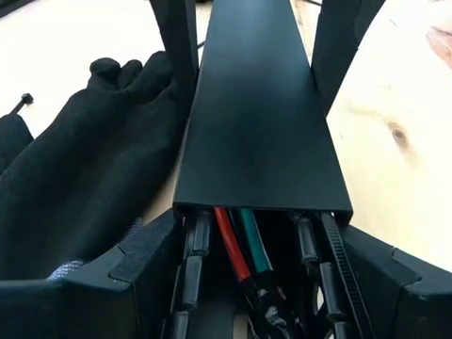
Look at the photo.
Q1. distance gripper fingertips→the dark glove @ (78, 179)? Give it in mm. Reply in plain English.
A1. roughly 90 millimetres

